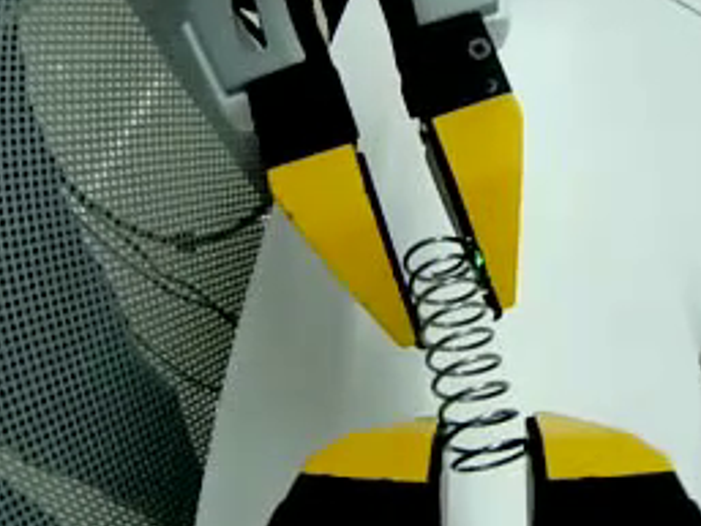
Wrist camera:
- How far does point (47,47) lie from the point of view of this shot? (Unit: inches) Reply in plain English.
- It's about 8.0 in away.
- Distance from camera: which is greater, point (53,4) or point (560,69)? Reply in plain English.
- Farther: point (560,69)
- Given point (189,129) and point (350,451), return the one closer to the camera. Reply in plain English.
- Point (350,451).
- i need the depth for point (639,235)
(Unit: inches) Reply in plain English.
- Around 9.9 in.
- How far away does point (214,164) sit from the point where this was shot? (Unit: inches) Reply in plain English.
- Maybe 11.6 in.
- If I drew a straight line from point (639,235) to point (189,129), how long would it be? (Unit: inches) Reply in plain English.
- They're about 9.0 in apart.
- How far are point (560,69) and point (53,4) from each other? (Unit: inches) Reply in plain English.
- ~11.3 in
